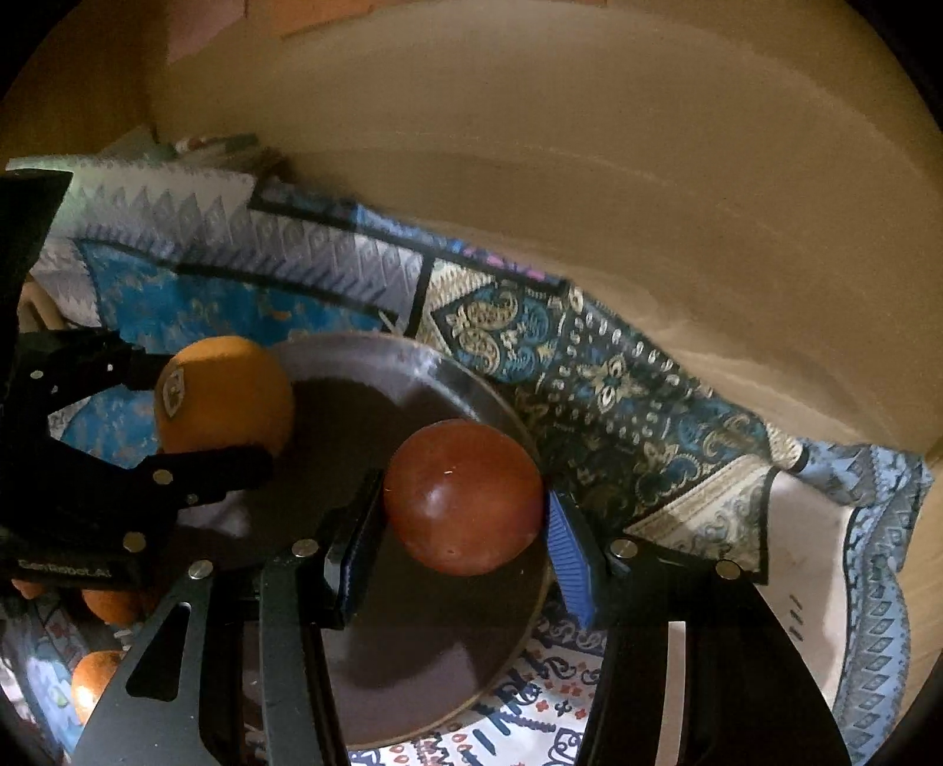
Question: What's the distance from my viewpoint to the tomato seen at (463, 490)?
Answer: 9.0cm

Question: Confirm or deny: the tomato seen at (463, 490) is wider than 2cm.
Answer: yep

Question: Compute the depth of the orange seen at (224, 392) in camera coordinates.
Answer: 11.7cm

